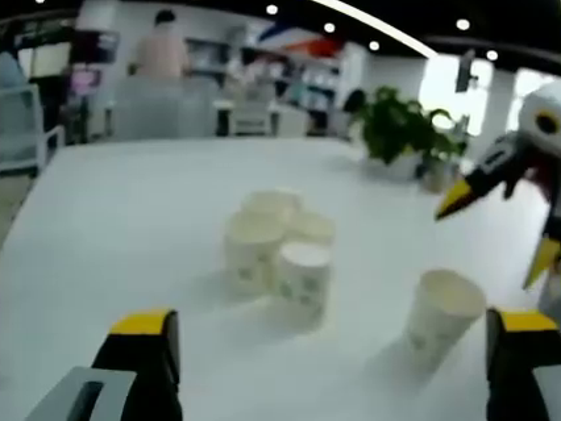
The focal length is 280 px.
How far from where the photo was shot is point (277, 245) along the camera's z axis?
0.30m

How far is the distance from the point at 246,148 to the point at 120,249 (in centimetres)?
74.0

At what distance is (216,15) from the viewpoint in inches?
166.48

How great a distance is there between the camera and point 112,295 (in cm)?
28.2

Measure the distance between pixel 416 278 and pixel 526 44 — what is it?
4.87m

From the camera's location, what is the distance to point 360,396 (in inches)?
8.07

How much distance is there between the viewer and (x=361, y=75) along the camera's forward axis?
5.97 metres

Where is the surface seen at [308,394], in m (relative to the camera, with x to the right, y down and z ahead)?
(0.018, 0.162, 0.209)

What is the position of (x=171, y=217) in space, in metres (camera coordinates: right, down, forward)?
(-0.195, 0.015, 0.476)

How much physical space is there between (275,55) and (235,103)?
2.89 m

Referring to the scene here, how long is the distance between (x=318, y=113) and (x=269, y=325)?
18.182ft

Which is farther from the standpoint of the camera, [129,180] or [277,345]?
[129,180]

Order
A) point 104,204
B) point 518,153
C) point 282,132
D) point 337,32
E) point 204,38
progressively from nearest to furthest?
point 518,153, point 104,204, point 282,132, point 204,38, point 337,32

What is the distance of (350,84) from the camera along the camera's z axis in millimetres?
5895

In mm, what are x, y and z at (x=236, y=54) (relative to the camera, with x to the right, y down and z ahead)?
(-941, -2937, 4743)

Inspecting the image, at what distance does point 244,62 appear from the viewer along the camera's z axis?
4834 millimetres

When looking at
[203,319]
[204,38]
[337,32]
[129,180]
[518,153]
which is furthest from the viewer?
[337,32]

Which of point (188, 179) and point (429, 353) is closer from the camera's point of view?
point (429, 353)

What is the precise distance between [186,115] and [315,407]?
1.10 meters

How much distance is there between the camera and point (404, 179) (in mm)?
883

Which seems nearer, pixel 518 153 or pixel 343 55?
pixel 518 153

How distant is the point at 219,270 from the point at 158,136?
84.7cm

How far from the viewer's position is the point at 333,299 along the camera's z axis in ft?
1.09
